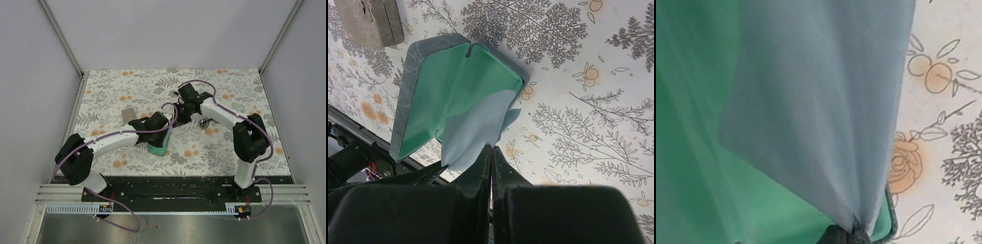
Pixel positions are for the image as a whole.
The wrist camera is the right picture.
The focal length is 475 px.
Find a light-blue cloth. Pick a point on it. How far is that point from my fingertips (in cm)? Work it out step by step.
Where the fingertips would meet: pixel (845, 234), depth ≈ 14.9 cm
Light-blue cloth: pixel (826, 60), depth ≈ 13.0 cm
Ahead = object depth − fingertip depth = 13.0 − 14.9 = -1.9 cm
Right of the fingertips ≈ -0.5 cm
Down from the fingertips ≈ -5.0 cm
Total distance = √(ahead² + right² + down²) = √((-1.9)² + (-0.5)² + (-5.0)²) = 5.4 cm
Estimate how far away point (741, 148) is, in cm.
14.4
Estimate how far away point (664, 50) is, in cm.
16.5
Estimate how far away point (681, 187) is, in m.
0.167
